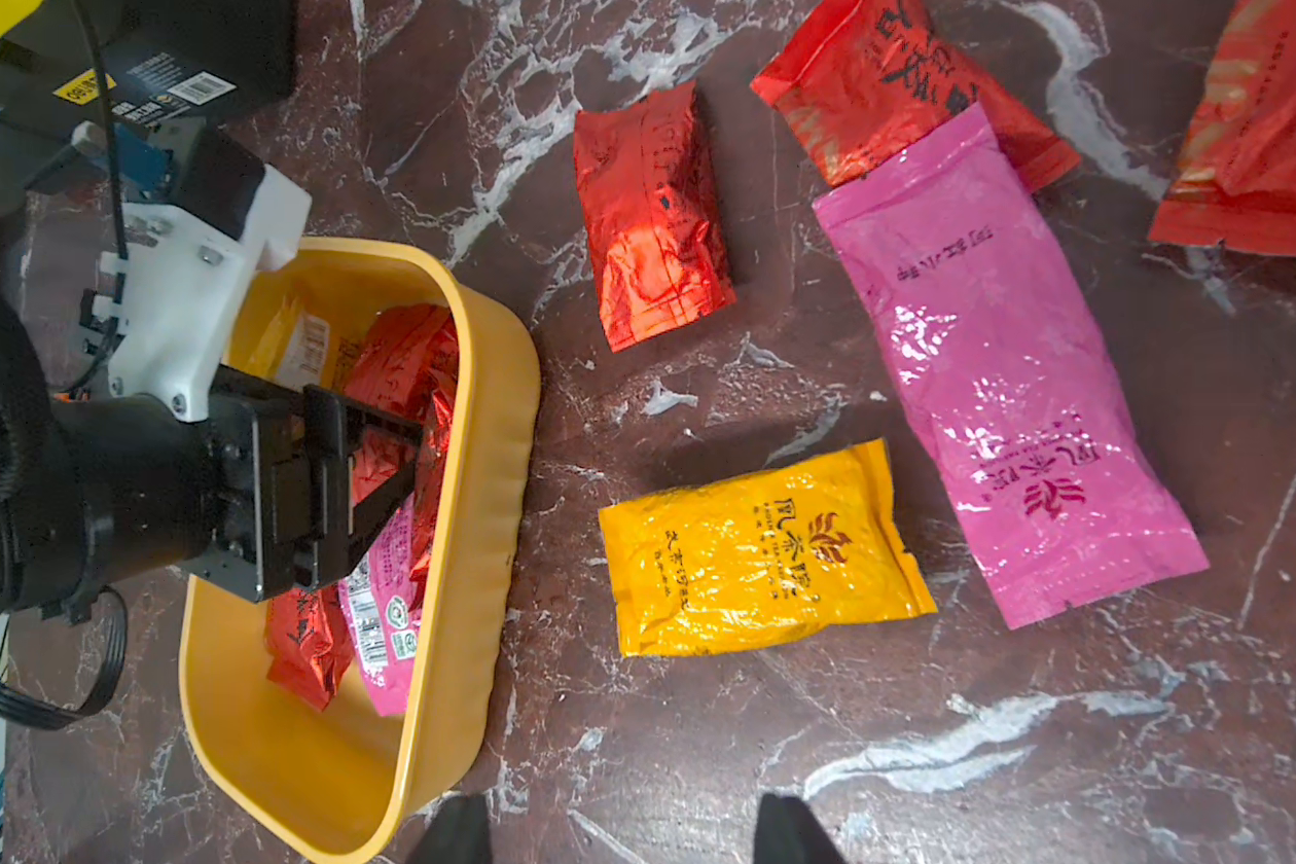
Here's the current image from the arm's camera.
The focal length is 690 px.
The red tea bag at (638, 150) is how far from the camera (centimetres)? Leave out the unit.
27.5
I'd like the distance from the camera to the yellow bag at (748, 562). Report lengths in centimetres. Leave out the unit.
23.6
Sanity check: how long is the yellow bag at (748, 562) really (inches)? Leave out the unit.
4.1
